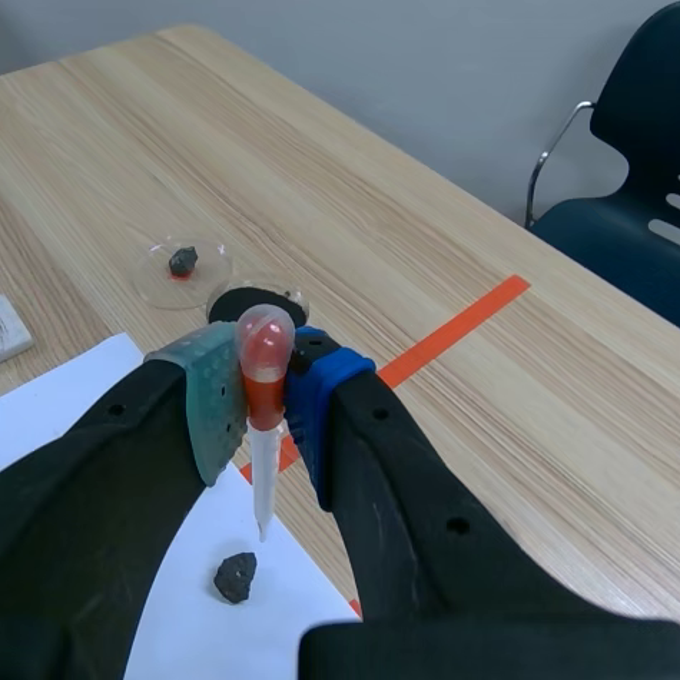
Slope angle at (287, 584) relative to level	0 degrees
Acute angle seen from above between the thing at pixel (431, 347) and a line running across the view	41 degrees
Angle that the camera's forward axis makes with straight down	38 degrees
